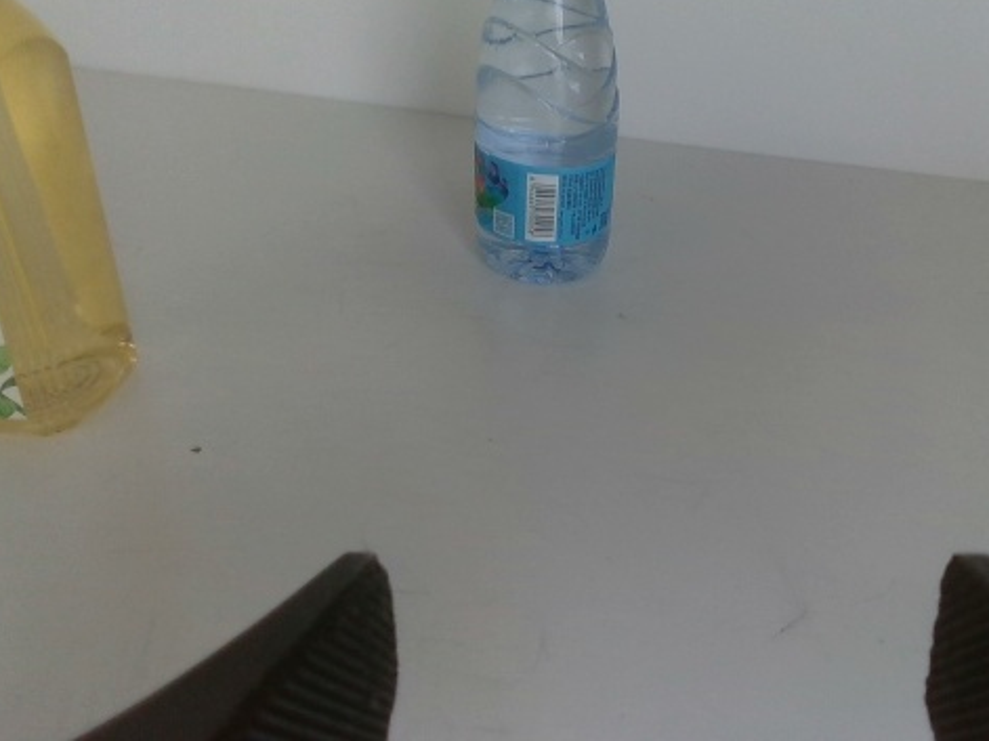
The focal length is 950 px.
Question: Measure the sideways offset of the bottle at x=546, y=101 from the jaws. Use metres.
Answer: 0.037 m left

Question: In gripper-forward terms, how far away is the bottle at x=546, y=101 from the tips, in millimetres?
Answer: 310 mm

